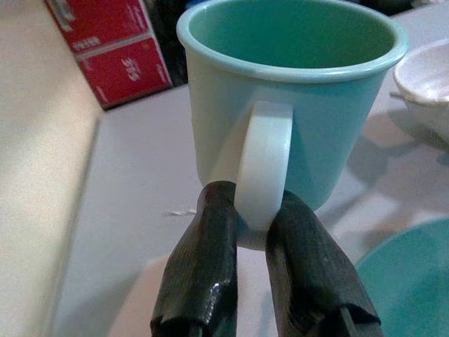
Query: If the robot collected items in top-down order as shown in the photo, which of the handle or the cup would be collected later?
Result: The handle.
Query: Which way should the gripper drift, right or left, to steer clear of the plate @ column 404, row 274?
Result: Left.
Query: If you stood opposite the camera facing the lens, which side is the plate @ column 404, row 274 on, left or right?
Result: Left.
